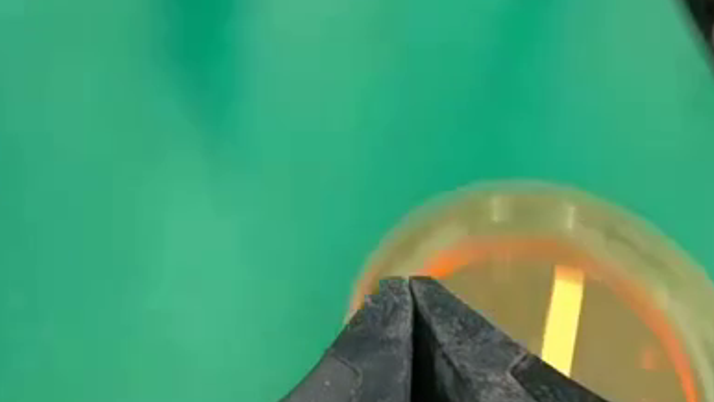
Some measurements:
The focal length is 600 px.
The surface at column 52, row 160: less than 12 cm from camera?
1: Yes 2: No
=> 2
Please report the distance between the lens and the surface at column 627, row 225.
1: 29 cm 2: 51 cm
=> 1
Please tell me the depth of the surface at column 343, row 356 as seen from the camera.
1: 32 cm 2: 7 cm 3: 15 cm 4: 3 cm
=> 2
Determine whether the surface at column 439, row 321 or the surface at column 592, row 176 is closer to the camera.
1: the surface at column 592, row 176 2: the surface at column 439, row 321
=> 2
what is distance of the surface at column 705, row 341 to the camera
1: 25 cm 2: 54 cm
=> 1
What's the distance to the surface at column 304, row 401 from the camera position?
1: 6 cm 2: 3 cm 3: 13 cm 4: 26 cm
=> 1
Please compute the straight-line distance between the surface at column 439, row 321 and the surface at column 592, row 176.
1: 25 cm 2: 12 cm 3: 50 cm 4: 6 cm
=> 1
